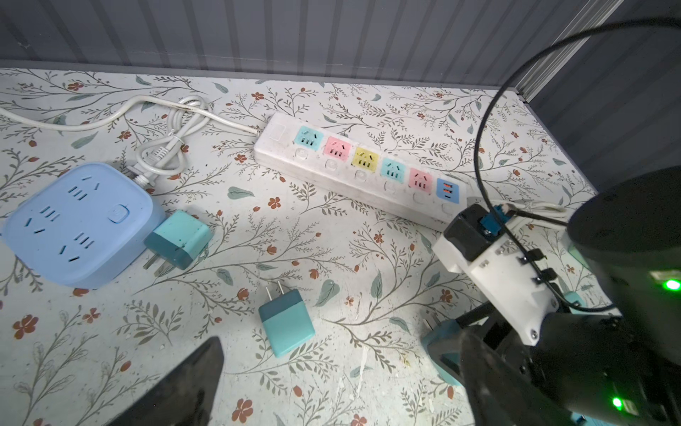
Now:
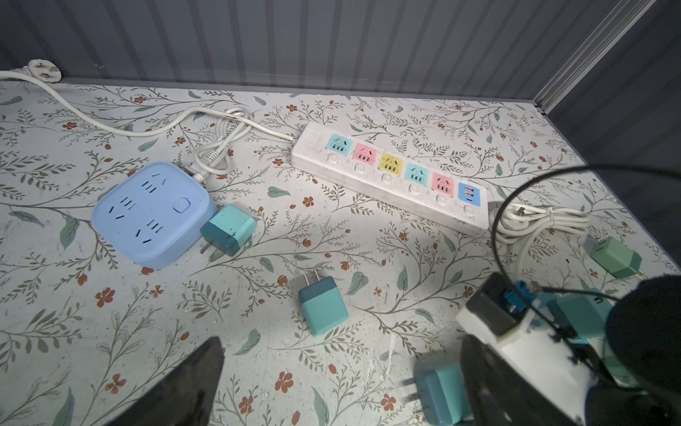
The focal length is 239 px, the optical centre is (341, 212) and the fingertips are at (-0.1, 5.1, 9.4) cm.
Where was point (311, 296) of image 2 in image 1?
[273, 313]
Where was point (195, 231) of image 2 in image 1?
[138, 244]
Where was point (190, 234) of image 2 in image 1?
[130, 248]
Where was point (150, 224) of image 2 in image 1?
[79, 238]
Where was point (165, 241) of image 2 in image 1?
[97, 258]
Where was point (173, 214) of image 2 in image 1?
[108, 226]
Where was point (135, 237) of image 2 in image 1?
[59, 255]
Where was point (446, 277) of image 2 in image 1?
[423, 281]
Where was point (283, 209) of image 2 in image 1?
[245, 212]
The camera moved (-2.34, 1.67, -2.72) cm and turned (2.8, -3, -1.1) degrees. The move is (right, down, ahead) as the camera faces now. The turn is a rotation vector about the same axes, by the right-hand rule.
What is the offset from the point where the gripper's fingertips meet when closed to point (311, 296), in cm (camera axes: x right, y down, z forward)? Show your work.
Same point in image 1: (273, 313)
Lens distortion: small
Corrected for the turn = (273, 313) rotated by (-2.8, 3, 1.1) degrees = (283, 324)
Disparity in x = 283 - 311 = -28 px
Pixels from centre = 283 - 341 = -58 px
Depth = (focal length · move right - pixels from centre · move ahead) / disparity = (239 · (-2.34) - (-58) · (-2.72)) / (-28) = (-559.26 - 157.76) / (-28) = -717.02 / (-28) = 25.6 cm
Right of the camera ≈ -3.1 cm
Down from the camera ≈ 8.3 cm
Offset = (right, down, depth) - fingertips = (-3.1, 8.3, 25.6) - (-0.1, 5.1, 9.4) = (-3.0, 3.2, 16.2) cm
Between the fingers? no
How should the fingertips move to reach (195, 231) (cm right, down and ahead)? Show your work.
Same point in image 1: (138, 244)
Lens distortion: small
Corrected for the turn = (138, 244) rotated by (-2.8, 3, 1.1) degrees = (157, 251)
Disparity in x = 157 - 195 = -38 px
Pixels from centre = 157 - 341 = -184 px
Depth = (focal length · move right - pixels from centre · move ahead) / disparity = (239 · (-2.34) - (-184) · (-2.72)) / (-38) = (-559.26 - 500.48) / (-38) = -1059.74 / (-38) = 27.9 cm
Right of the camera ≈ -17.0 cm
Down from the camera ≈ 2.0 cm
Offset = (right, down, depth) - fingertips = (-17.0, 2.0, 27.9) - (-0.1, 5.1, 9.4) = (-16.9, -3.1, 18.5) cm
Between the fingers? no
